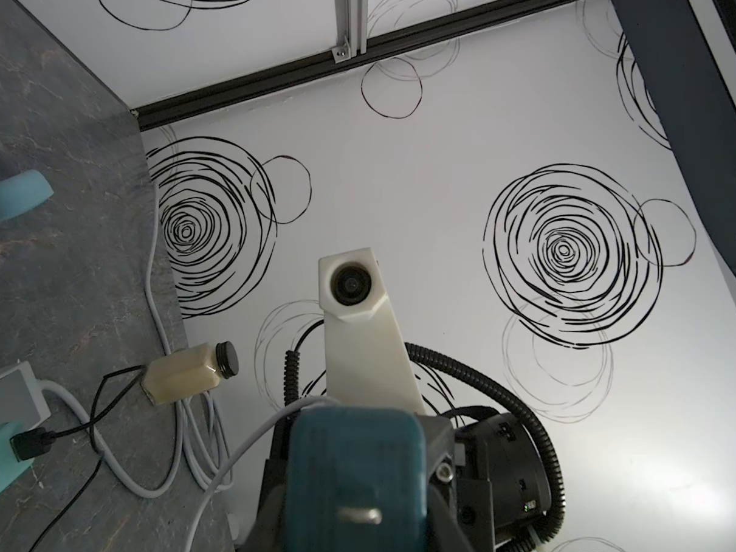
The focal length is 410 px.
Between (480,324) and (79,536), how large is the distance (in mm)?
604

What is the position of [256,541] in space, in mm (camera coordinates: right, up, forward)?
(-20, -44, 73)

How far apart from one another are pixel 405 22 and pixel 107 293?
0.657 m

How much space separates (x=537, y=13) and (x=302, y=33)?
0.477m

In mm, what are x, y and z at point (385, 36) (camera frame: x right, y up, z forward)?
(31, 423, 757)

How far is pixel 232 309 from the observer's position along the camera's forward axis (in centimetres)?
72.0

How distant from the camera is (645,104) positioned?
0.796 meters

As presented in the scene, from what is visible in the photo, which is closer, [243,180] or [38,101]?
[38,101]

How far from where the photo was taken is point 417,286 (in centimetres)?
73.8

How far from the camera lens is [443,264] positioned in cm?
74.4

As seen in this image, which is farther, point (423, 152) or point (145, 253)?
point (423, 152)

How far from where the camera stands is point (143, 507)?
16.99 inches

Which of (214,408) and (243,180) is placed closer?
(214,408)

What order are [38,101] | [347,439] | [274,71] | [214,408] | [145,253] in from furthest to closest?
[274,71]
[214,408]
[145,253]
[38,101]
[347,439]

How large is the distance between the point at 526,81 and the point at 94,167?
0.753m

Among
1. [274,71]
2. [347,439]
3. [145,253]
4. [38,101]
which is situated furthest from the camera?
[274,71]

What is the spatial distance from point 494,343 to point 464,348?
0.178ft

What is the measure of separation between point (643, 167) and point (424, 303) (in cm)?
47.9

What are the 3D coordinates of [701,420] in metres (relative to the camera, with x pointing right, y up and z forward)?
(0.567, -0.230, 0.728)

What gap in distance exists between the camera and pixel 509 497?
25.3 cm

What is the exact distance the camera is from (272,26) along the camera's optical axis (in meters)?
0.653

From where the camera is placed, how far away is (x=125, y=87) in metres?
0.657

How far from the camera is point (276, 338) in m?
0.718
